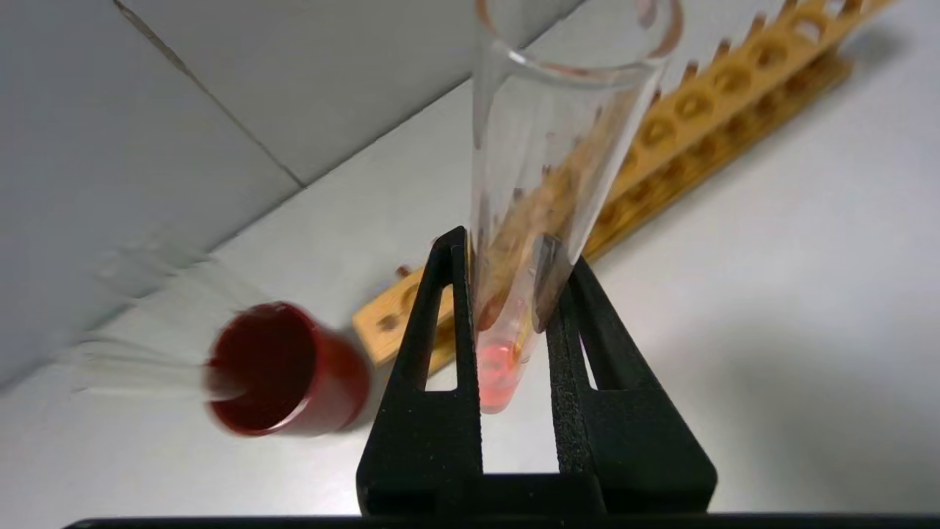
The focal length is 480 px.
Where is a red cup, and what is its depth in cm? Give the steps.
Pixel: (298, 368)
Edge pixels: (216, 369), (368, 369)
Size in the image = 368 − 216 = 152 px
Real size ≈ 9.9 cm
Depth = focal length × real size ÷ size in the image = 480 × 9.9 ÷ 152 = 31.3 cm
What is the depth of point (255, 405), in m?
0.308
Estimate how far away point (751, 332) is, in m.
0.317
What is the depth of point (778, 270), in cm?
32.8
